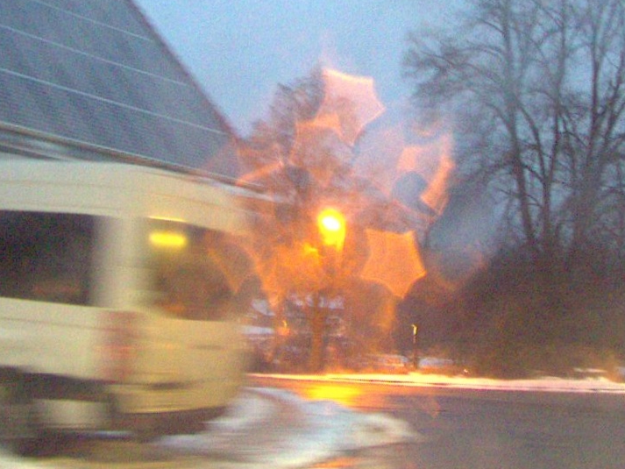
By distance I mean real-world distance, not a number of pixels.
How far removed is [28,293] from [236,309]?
2.01 metres

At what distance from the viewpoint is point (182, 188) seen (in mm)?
7727

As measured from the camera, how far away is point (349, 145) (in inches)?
1623

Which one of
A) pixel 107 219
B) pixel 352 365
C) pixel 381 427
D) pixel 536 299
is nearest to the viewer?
pixel 107 219

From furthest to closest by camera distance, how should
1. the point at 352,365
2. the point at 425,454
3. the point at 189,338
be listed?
the point at 352,365
the point at 425,454
the point at 189,338

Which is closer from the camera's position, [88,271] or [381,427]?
[88,271]

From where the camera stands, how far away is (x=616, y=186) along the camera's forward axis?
3924cm

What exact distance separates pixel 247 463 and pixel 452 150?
32.0 metres

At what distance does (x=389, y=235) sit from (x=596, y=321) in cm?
1274

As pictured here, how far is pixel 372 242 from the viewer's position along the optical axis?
36.6 metres

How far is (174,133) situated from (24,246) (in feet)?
27.5

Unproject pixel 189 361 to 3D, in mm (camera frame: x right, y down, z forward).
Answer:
(-1121, 1114, 7767)

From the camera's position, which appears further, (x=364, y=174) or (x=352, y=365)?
(x=364, y=174)

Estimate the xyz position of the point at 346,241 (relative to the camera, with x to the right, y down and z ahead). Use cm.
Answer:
(141, 32, 3660)

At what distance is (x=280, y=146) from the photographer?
41658 mm

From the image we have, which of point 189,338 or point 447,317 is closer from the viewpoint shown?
point 189,338

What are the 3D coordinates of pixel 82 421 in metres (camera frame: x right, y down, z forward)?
(-1.94, 1.51, 7.13)

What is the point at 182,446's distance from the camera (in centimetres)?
857

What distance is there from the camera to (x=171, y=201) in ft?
25.0

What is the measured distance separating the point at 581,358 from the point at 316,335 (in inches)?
591

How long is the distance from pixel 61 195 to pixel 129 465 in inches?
92.8

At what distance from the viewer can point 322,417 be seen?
12.1m

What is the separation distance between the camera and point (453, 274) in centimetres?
3588
